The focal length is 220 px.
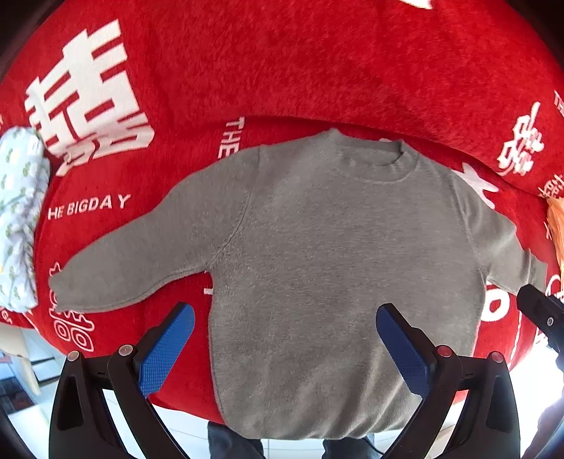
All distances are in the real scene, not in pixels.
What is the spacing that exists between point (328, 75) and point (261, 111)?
116mm

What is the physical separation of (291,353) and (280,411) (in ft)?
0.305

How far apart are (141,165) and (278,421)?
47.4 centimetres

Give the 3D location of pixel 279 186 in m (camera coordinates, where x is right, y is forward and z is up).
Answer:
(-0.006, 0.273, 0.069)

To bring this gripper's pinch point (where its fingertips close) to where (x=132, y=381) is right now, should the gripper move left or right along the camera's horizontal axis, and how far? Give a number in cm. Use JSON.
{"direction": "left", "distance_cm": 5.2}

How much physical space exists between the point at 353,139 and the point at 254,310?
28.5cm

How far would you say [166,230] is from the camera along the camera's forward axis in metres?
0.276

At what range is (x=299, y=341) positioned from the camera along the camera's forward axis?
23.5 centimetres

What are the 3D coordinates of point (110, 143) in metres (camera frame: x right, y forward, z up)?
(-0.376, 0.328, 0.212)

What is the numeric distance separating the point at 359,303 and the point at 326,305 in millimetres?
41

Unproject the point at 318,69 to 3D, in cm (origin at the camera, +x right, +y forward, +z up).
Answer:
(4.1, 19.7, 20.1)

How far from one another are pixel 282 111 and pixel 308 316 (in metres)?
0.278

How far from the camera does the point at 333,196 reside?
10.85 inches

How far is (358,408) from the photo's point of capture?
213mm

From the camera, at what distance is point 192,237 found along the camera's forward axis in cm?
26.6

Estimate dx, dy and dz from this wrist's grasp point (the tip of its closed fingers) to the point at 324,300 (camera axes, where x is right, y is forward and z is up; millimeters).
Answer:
(48, 114, -35)

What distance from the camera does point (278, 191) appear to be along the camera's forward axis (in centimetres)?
27.2

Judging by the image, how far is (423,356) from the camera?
63mm

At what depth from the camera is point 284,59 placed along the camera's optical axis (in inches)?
7.49

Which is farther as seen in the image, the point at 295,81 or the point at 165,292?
the point at 165,292

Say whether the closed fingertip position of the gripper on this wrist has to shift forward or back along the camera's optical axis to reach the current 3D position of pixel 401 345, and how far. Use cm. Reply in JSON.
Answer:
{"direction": "back", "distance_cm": 5.1}

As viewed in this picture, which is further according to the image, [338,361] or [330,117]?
[330,117]

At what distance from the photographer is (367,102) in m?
0.235

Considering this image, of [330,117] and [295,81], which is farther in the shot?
[330,117]

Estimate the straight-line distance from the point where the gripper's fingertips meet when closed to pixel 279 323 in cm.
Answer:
12.6
